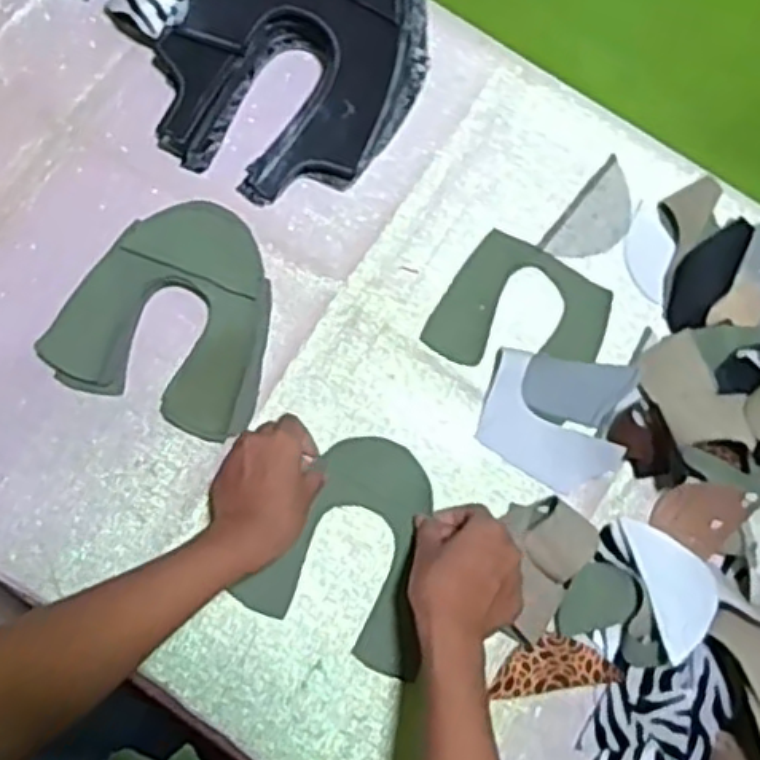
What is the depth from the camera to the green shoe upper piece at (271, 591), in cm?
67.6
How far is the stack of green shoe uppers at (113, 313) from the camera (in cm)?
69.6
